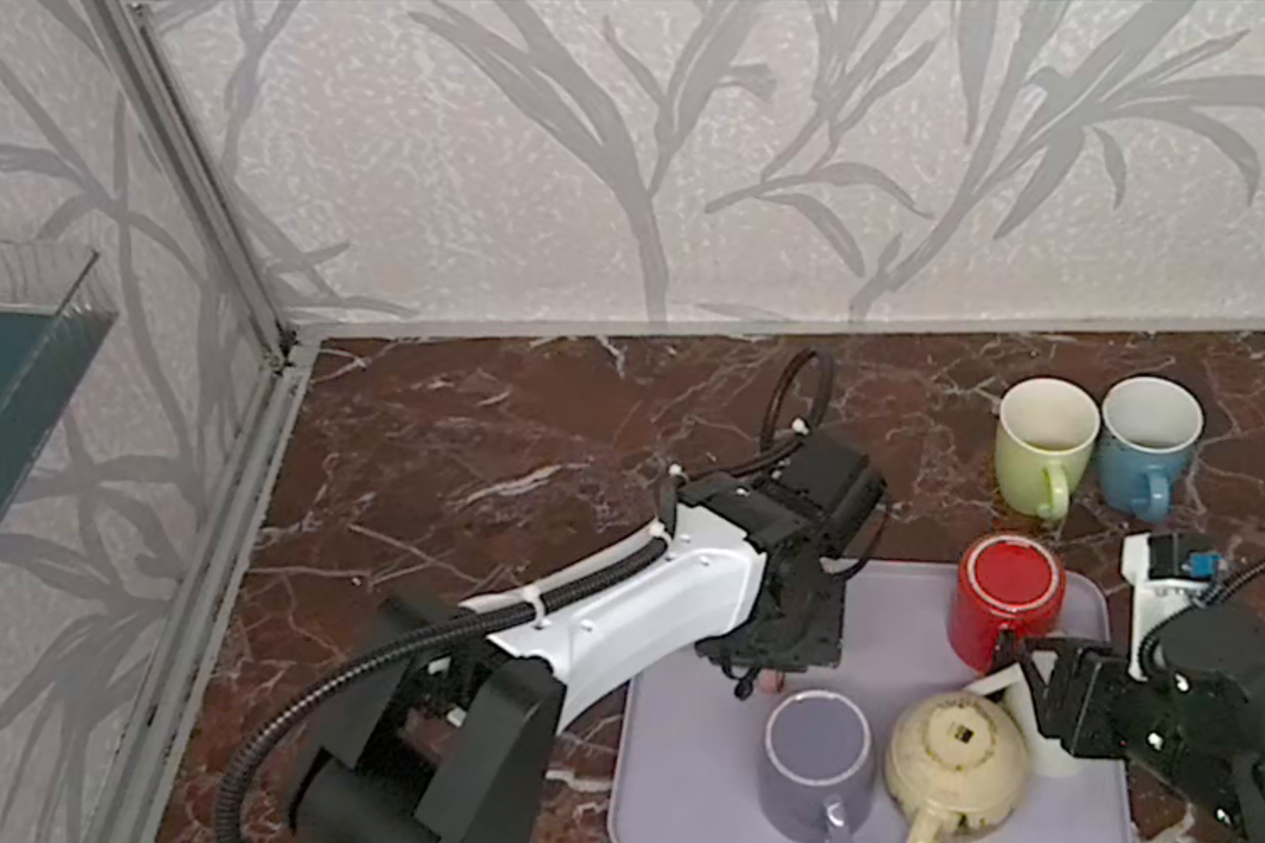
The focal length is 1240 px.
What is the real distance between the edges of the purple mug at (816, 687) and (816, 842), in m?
0.105
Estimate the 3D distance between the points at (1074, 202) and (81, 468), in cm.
88.6
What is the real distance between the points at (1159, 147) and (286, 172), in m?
0.798
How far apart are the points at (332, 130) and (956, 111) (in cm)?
55.3
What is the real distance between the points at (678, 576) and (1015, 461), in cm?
46.8
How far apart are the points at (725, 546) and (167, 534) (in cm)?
68.4
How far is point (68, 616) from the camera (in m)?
0.955
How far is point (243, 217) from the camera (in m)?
1.161
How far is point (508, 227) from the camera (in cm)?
119.1
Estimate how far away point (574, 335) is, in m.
1.239
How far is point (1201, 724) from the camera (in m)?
0.658
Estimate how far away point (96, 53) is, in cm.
98.6
